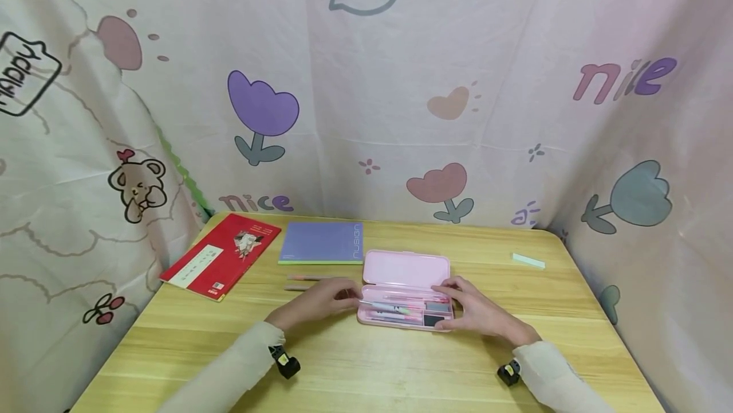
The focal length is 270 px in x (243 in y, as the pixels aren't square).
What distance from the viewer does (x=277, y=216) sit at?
76.3 cm

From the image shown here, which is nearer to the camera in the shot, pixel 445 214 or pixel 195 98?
pixel 195 98

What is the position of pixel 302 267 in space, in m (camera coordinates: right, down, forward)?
(-0.171, 0.167, 0.640)

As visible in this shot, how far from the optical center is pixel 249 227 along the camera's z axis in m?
0.722

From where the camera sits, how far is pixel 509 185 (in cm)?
67.4

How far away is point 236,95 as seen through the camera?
0.521m

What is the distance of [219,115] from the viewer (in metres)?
0.549

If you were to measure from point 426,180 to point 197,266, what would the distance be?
590 millimetres

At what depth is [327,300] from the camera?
508 mm

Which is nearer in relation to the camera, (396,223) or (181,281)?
(181,281)

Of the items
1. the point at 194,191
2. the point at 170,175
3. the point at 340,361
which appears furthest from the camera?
the point at 194,191

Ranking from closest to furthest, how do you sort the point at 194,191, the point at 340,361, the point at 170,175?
the point at 340,361, the point at 170,175, the point at 194,191

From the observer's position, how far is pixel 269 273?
24.66 inches

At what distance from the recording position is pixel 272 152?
61.4 centimetres

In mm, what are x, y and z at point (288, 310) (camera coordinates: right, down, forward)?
(-154, 211, 479)

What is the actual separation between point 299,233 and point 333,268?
0.500 ft

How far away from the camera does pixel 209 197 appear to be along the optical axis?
2.374 feet

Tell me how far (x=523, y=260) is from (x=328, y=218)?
54.0cm

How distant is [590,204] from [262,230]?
859mm

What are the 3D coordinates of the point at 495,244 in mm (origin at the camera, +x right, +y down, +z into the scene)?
(335, 120, 731)

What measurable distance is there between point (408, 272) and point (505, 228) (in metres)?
0.362

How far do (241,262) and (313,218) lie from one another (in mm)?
222

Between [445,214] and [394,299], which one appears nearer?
[394,299]
